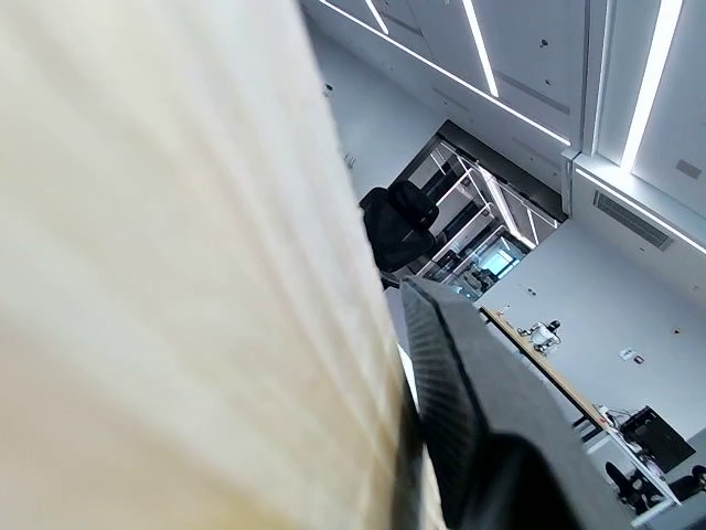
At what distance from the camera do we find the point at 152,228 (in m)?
0.049

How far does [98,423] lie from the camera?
1.56 inches

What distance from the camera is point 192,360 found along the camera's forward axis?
0.158 ft

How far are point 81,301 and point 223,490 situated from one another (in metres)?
0.033

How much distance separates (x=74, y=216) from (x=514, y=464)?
0.068 m

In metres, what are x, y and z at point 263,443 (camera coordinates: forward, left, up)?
(0.053, 0.014, -0.027)

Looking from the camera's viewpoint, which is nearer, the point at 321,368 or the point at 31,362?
the point at 31,362

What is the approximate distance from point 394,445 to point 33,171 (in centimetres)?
7.5

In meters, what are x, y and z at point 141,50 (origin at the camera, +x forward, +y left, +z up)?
(0.051, 0.032, 0.034)

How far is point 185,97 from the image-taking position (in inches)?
2.14

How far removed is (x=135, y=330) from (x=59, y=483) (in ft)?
0.060

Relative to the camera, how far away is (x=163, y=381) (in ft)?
0.148

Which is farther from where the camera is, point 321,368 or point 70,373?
point 321,368

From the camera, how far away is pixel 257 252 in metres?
0.051

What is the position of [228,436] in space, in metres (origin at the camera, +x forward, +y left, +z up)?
(0.050, 0.018, -0.024)

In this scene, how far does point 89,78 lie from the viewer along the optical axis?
4.7 cm

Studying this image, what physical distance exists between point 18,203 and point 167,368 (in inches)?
1.07

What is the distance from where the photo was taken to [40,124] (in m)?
0.043

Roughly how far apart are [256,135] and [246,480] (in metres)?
0.059

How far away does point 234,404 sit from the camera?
0.051 m
